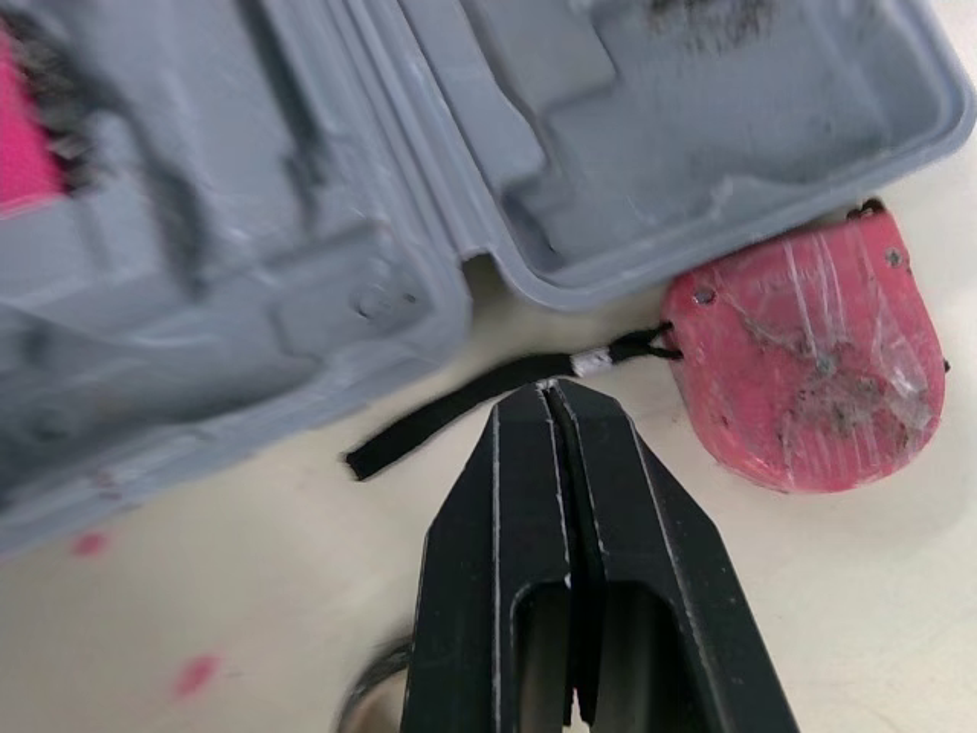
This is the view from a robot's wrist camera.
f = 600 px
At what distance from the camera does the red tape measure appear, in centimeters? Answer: ~13.2 centimetres
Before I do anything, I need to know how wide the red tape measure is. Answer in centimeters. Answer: ~6.0 centimetres
